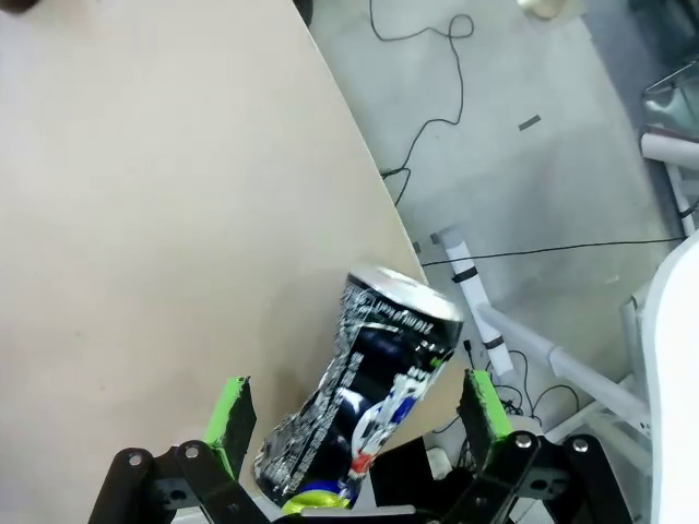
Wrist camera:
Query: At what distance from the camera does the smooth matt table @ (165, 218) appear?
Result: 17.6 centimeters
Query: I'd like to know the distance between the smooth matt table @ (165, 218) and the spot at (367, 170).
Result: 10.0 centimeters
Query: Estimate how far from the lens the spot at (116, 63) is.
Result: 16.4 centimeters
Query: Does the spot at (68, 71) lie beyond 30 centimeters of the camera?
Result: No
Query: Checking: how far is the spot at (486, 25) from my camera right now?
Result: 102.2 centimeters
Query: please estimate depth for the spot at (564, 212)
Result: 111.0 centimeters
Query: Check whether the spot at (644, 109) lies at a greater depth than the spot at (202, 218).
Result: Yes
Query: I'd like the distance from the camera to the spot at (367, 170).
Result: 17.9 centimeters
